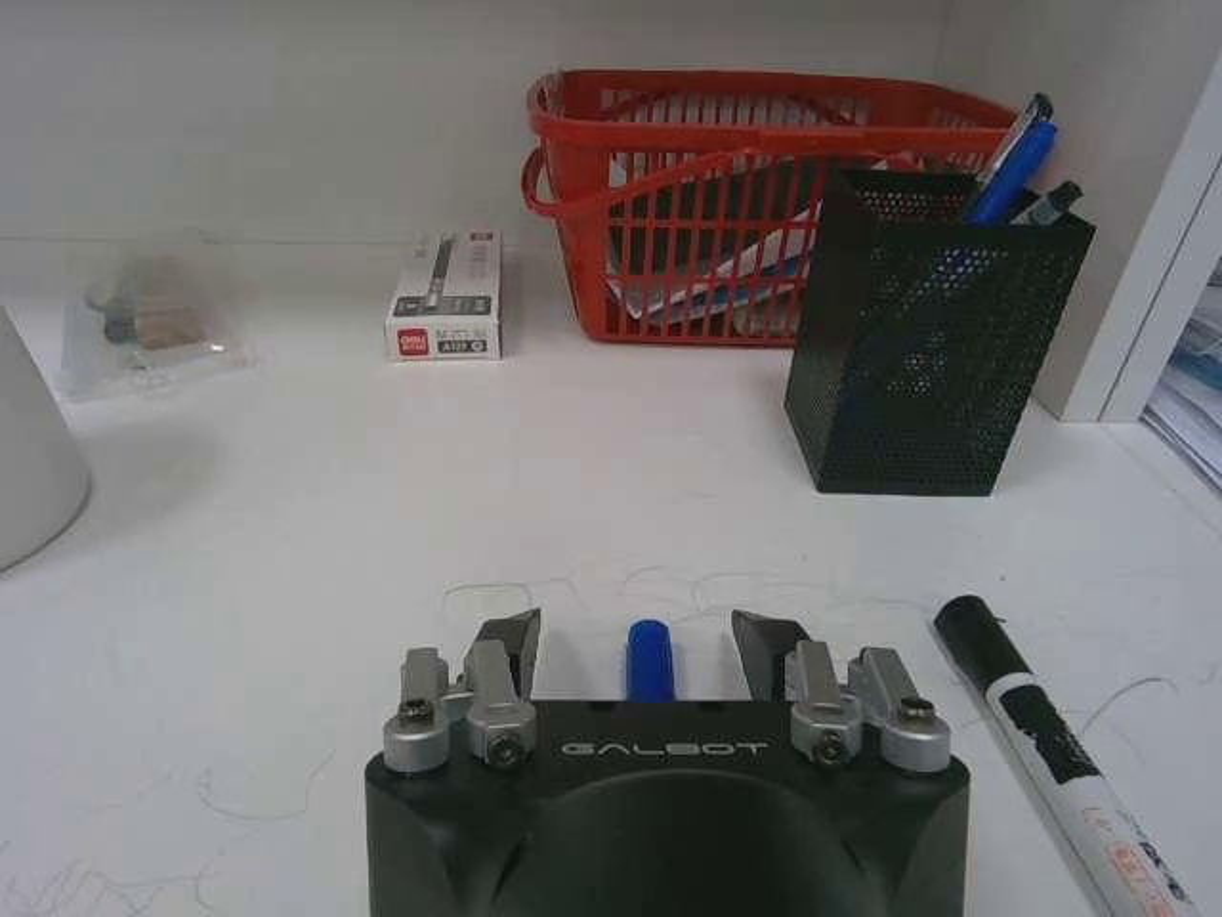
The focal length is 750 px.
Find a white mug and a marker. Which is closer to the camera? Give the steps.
White mug: at (44, 472), depth: about 26.1 cm
Marker: at (1114, 849), depth: about 16.9 cm
Compare the depths: 16.9 < 26.1
Answer: marker
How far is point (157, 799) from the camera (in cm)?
18.9
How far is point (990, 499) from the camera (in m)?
0.304
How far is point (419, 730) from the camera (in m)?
0.118
